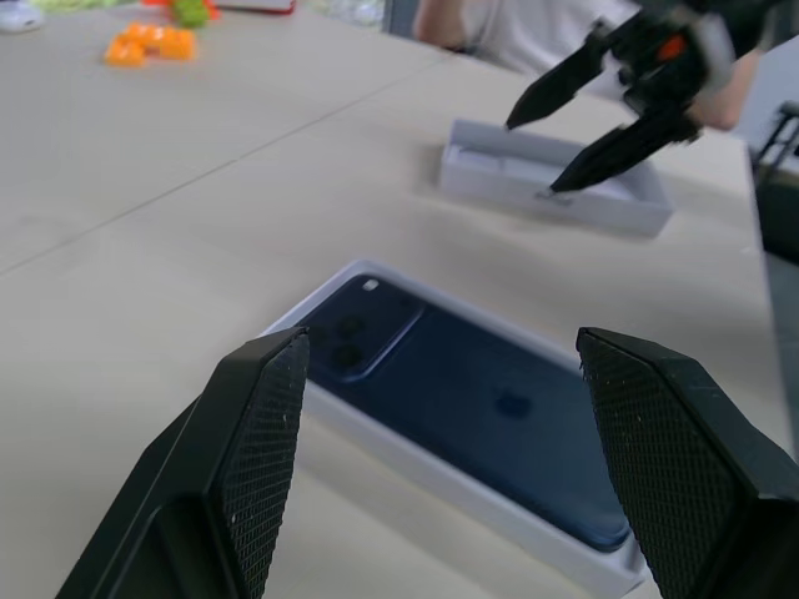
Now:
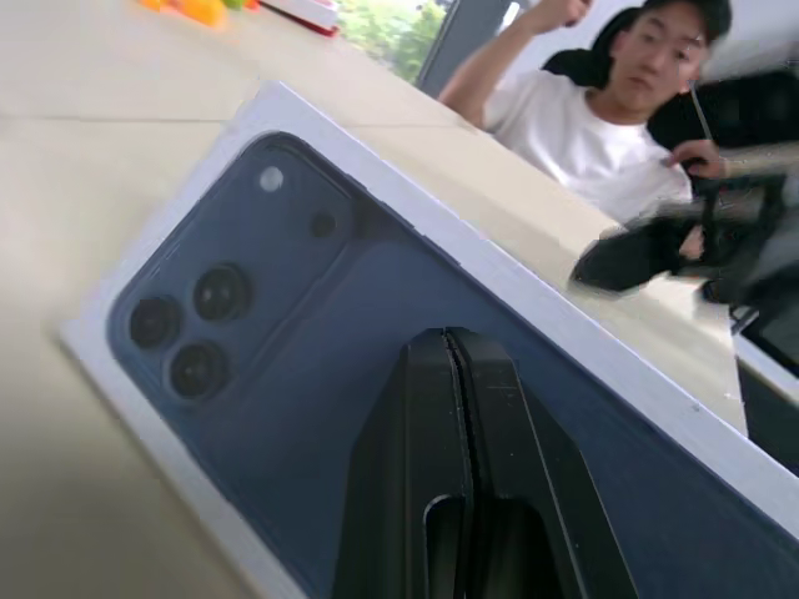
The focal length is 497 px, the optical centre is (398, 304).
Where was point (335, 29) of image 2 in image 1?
[293, 3]
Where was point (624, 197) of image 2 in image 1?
hidden
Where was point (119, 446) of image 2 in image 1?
hidden
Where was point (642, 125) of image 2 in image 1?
out of view
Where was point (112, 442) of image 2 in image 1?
hidden
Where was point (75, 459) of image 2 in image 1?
hidden
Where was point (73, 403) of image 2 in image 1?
hidden
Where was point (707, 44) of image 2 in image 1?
out of view
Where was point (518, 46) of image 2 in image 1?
out of view
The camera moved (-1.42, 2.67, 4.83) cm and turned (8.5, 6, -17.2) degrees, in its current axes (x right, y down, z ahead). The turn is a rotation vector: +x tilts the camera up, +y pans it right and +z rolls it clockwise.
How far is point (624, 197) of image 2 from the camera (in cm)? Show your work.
Match in image 1: hidden, so can't triangulate
Estimated depth ≈ 91.2 cm
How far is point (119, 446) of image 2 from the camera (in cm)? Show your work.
Match in image 1: hidden, so can't triangulate
Estimated depth ≈ 12.7 cm
